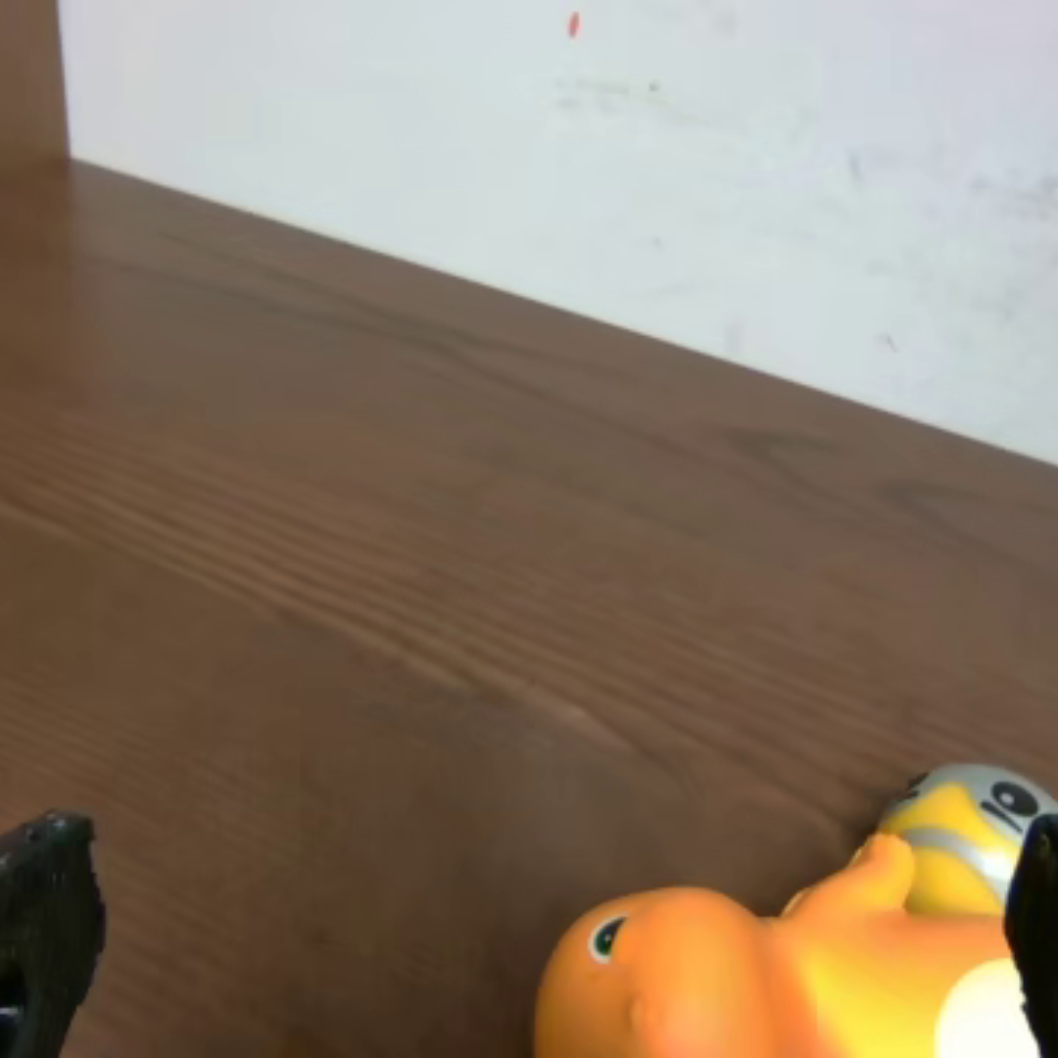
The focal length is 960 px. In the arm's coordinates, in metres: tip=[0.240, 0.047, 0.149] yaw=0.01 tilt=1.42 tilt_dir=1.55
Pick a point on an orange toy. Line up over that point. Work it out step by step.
Orange toy: at (850, 980)
Going straight down, the gripper lands: below the image
Gap right in the image: about 0.092 m
Gap up in the image: about 0.056 m
Image right, in the arm's axes = (cos(yaw), sin(yaw)) = (cos(0.01), sin(0.01)) = (1.000, 0.010)
Image up, in the arm's axes = (-sin(yaw), cos(yaw)) = (-0.010, 1.000)
Move = gap right * image right + gap up * image up = 0.092 * (1.000, 0.010) + 0.056 * (-0.010, 1.000) = (0.091, 0.057) m
Target = tip + move = (0.240, 0.047) + (0.091, 0.057) = (0.331, 0.104) m
Distance to move = sqrt(0.091^2 + 0.057^2) = 0.107 m
Lined up to begin with (within 0.02 m)? 0.107 >= 0.02, so no
